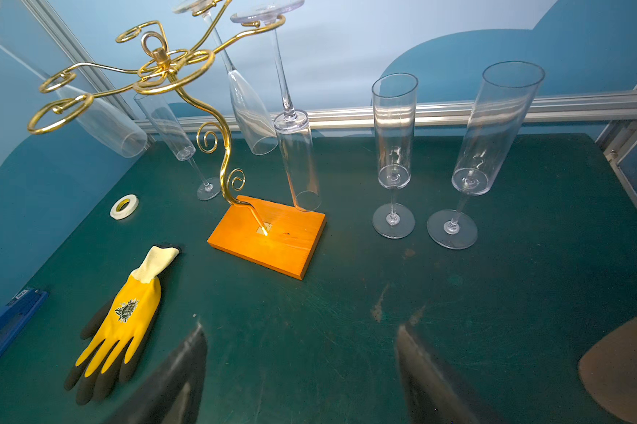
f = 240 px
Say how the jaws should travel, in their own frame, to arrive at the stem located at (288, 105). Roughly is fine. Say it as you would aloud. Left: one centimetre, up: five centimetres, forward: twenty-five centimetres
